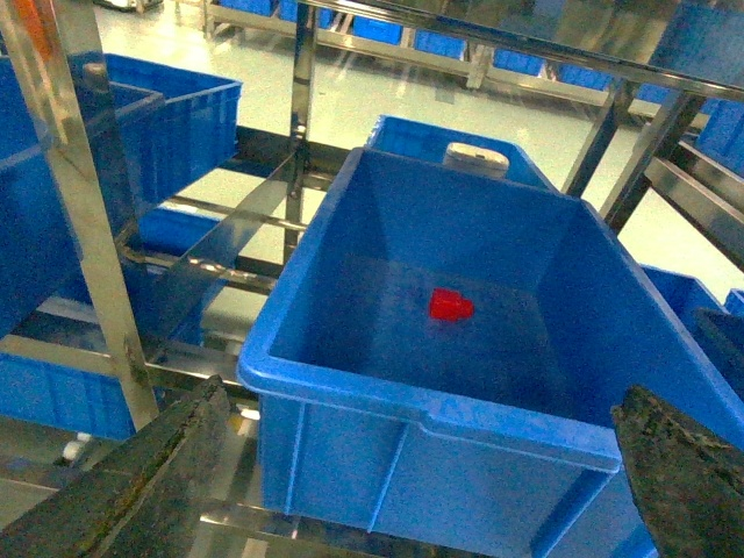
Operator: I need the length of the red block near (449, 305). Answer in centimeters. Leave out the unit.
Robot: 6.6
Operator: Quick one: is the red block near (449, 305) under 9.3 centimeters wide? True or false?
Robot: True.
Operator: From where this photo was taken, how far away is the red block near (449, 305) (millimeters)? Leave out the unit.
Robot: 640
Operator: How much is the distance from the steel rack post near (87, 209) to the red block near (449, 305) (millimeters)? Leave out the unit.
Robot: 438
